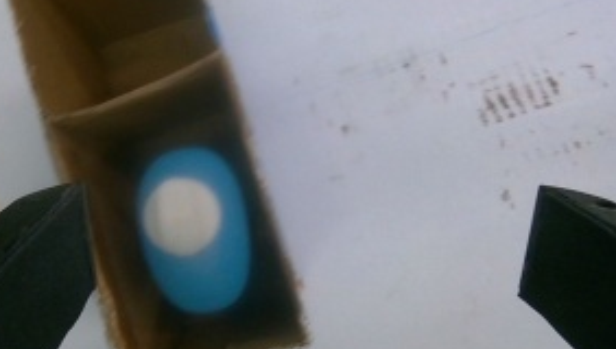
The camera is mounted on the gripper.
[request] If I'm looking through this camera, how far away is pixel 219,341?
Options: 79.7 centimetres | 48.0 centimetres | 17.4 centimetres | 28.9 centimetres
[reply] 28.9 centimetres
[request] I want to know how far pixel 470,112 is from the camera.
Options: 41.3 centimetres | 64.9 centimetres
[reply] 41.3 centimetres
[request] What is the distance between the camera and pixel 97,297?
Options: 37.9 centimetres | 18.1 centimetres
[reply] 37.9 centimetres
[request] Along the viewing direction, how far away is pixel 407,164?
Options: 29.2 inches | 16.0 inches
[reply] 16.0 inches
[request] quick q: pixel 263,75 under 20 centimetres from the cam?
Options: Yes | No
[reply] No
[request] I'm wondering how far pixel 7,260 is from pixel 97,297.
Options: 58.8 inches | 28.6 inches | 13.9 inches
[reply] 13.9 inches
